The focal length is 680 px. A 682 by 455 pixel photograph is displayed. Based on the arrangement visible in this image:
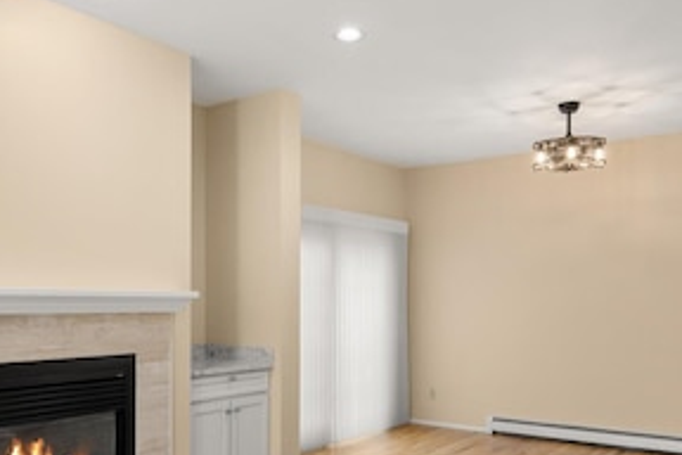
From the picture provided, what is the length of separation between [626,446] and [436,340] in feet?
7.02

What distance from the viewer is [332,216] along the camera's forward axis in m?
6.55

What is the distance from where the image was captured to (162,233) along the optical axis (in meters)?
3.96

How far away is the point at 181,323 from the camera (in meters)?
4.02

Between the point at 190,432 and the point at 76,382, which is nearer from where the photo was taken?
the point at 76,382

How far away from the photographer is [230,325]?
16.5ft

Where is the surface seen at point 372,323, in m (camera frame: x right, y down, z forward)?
(0.32, 1.03, 7.10)

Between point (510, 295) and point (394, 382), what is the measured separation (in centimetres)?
156

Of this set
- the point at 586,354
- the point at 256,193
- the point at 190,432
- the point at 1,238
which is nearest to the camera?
the point at 1,238

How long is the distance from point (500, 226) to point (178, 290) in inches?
162

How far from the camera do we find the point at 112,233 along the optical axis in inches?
145

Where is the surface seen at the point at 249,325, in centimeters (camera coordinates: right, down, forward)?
(-68, 74, 491)

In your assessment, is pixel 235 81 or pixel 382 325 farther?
pixel 382 325

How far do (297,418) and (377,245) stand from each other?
2.80 metres

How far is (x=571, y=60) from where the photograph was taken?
449 cm

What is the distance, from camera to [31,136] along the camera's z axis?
11.0ft

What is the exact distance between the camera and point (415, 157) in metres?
7.27

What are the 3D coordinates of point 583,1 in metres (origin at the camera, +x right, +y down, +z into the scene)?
(1.21, -1.11, 3.65)

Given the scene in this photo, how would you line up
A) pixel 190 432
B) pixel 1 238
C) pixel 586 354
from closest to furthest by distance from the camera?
pixel 1 238 < pixel 190 432 < pixel 586 354

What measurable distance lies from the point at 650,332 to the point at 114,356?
15.8 feet

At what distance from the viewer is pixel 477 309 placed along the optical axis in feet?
23.7

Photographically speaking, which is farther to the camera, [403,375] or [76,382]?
[403,375]

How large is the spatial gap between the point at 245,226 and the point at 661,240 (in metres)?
3.80
